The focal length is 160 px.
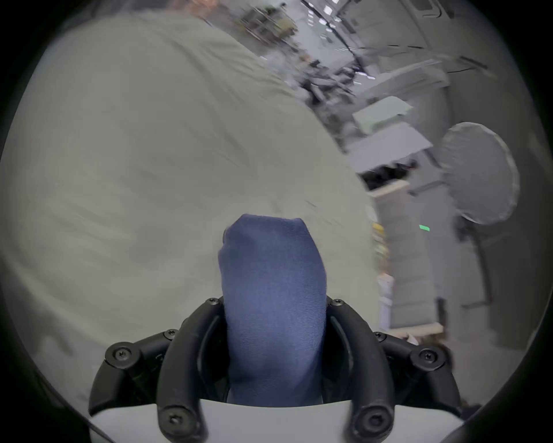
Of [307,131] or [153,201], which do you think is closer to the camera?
[153,201]

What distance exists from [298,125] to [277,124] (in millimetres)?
195

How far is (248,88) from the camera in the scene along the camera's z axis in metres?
0.496

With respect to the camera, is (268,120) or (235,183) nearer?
(235,183)

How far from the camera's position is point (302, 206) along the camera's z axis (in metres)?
0.485

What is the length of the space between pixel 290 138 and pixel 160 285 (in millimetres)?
605

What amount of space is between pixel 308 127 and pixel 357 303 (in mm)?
866

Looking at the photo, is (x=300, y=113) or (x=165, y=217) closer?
(x=165, y=217)

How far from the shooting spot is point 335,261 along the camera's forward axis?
0.528m

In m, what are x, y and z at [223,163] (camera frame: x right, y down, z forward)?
(-0.115, -0.126, 0.328)

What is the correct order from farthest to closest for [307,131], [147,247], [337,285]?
[307,131]
[337,285]
[147,247]

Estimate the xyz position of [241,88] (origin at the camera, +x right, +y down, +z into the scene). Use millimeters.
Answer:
(-131, -489, 461)

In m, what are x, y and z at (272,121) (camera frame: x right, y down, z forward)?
(-0.014, -0.367, 0.528)

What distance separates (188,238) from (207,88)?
435 mm

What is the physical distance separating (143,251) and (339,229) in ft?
2.037

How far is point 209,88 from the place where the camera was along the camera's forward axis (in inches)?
13.87

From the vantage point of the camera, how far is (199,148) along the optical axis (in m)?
0.294

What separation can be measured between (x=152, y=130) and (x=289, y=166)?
395 millimetres

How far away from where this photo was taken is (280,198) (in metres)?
0.426

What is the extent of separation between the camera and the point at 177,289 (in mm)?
202

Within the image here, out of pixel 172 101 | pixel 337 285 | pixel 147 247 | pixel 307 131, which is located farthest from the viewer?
pixel 307 131

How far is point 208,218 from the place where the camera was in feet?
0.894

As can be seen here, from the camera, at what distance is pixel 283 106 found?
641 mm
